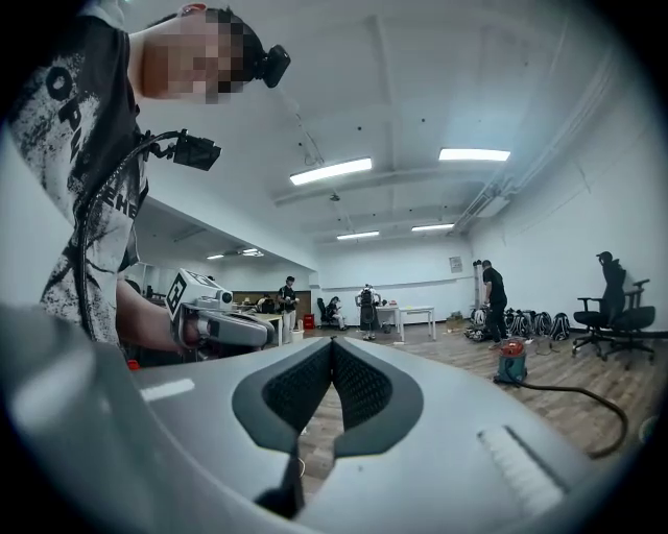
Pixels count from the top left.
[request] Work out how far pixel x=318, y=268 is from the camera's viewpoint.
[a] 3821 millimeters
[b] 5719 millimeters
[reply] [b] 5719 millimeters
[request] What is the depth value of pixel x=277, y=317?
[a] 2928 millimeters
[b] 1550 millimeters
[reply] [a] 2928 millimeters
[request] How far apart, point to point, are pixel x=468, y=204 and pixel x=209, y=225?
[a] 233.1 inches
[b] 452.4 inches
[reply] [a] 233.1 inches
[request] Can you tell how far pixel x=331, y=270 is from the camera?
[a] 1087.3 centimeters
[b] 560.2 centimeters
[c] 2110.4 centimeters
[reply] [b] 560.2 centimeters
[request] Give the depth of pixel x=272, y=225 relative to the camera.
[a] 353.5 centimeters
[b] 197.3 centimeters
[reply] [a] 353.5 centimeters
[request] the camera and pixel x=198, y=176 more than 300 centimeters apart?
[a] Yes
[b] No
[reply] [b] No
